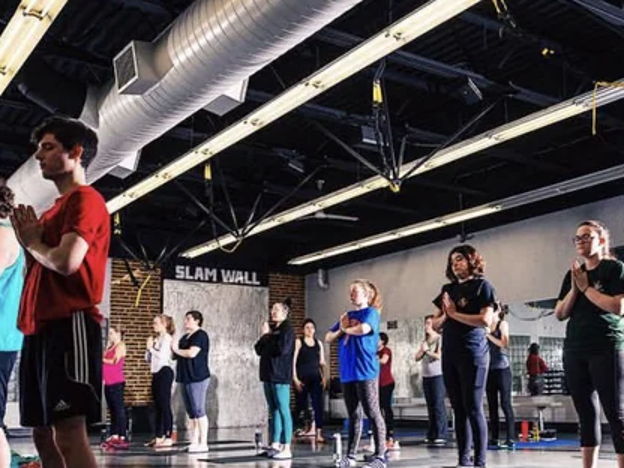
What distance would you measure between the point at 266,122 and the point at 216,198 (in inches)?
197

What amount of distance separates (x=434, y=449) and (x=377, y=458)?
2.23 meters

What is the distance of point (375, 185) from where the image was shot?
32.2ft

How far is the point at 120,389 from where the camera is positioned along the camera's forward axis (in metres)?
9.45

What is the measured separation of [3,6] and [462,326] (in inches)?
199

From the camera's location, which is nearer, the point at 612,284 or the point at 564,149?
the point at 612,284

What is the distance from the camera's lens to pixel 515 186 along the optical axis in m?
10.9

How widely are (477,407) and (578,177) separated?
5.78 m

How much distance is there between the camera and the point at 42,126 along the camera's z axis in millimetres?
2679

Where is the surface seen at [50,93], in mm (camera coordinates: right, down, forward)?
(-2331, -1251, 7189)

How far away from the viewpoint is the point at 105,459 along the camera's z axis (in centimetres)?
724

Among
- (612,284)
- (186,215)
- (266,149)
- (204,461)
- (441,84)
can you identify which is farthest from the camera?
(186,215)

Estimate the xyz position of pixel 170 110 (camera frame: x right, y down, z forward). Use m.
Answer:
(-1.14, -1.00, 6.42)

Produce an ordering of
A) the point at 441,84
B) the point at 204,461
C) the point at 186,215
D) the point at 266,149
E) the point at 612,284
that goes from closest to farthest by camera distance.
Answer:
the point at 612,284 → the point at 204,461 → the point at 441,84 → the point at 266,149 → the point at 186,215

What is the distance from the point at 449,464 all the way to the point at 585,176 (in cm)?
504

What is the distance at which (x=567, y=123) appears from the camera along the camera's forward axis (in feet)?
31.1

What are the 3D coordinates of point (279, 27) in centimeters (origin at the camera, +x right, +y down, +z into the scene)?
(-19, -128, 489)

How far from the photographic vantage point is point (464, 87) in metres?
7.85

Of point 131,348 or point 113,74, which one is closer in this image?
point 113,74

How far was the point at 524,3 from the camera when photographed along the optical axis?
6.90m

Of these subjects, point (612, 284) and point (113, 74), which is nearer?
point (612, 284)

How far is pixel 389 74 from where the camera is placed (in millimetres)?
8247

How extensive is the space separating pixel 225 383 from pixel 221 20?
10905 millimetres
